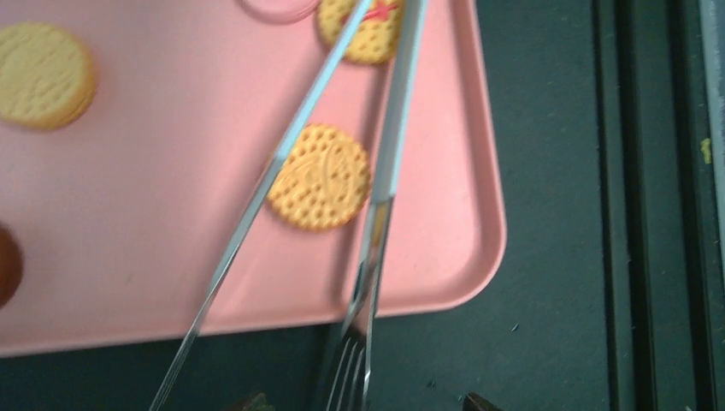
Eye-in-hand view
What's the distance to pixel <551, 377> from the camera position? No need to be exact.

17 centimetres.

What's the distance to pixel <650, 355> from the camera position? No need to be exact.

17 centimetres.

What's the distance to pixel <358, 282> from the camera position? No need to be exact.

17 centimetres.

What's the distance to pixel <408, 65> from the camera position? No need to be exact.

18 centimetres.

